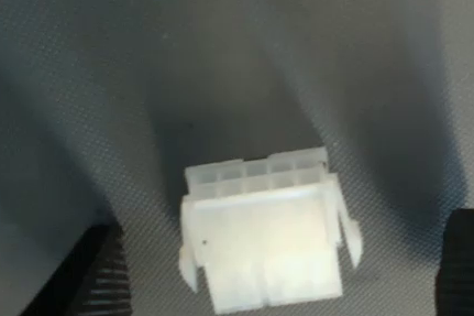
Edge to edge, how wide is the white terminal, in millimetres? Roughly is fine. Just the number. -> 30
